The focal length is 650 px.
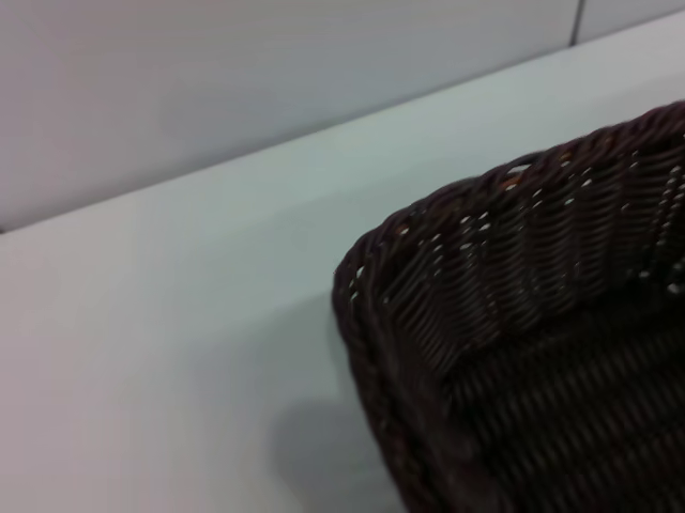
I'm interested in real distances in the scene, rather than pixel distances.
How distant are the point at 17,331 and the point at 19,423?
6.7 centimetres

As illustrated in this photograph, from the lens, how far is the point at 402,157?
474mm

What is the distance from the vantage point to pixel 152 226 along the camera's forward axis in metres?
0.479

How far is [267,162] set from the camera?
19.69 inches

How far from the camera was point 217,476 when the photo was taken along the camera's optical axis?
14.54 inches

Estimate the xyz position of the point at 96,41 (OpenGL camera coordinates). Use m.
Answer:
(-0.146, 0.134, -0.403)

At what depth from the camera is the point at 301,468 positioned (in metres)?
0.366

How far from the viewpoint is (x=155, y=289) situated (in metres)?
0.447

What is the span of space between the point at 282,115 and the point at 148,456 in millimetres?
257

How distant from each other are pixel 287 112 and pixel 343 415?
0.762 feet

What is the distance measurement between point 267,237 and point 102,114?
0.450ft

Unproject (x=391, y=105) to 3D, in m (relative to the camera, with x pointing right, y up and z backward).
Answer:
(0.044, 0.121, -0.510)

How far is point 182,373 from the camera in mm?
408

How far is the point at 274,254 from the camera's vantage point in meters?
0.448
